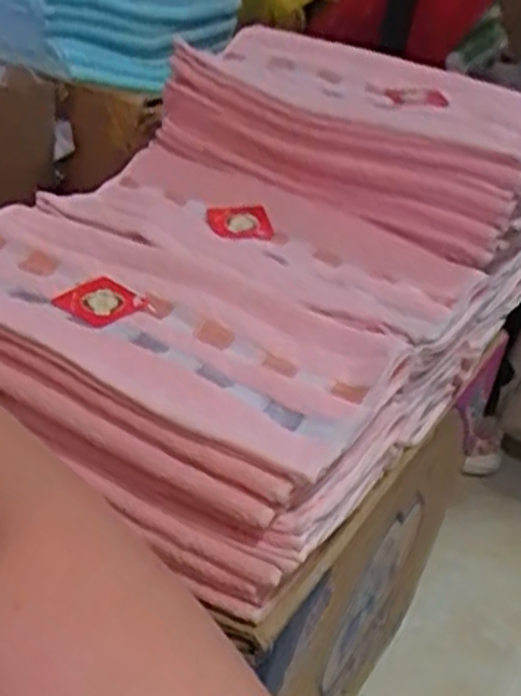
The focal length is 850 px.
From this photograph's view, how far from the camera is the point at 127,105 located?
939 millimetres

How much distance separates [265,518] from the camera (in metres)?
0.449

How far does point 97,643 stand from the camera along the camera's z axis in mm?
256

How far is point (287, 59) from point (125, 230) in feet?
0.899

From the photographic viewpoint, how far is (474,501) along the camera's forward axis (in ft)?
4.985

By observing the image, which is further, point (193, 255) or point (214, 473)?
point (193, 255)

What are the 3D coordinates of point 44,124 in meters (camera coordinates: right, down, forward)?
(-0.238, -0.241, 0.966)

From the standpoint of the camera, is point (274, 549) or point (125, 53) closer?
point (274, 549)

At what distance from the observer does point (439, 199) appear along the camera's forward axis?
0.733m

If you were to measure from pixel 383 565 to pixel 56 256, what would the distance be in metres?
0.396

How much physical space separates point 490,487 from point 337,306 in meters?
1.050

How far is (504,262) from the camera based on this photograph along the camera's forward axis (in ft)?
2.605

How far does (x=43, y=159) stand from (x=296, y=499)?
64.5 cm

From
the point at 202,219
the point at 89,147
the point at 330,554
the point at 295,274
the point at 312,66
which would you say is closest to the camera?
the point at 330,554

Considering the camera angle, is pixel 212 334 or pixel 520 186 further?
pixel 520 186

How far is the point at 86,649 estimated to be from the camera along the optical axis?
0.255 meters

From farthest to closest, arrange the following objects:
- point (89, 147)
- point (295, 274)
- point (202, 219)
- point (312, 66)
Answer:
1. point (89, 147)
2. point (312, 66)
3. point (202, 219)
4. point (295, 274)

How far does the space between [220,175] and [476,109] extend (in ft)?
0.758

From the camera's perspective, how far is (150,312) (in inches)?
22.78

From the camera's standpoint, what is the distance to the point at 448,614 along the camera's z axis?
1.174 meters

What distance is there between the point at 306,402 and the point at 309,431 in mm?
28

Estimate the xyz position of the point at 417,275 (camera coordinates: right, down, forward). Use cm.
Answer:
(12.3, -5.4, 70.5)

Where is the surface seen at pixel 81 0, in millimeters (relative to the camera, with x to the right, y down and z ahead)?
(-203, -381, 1013)
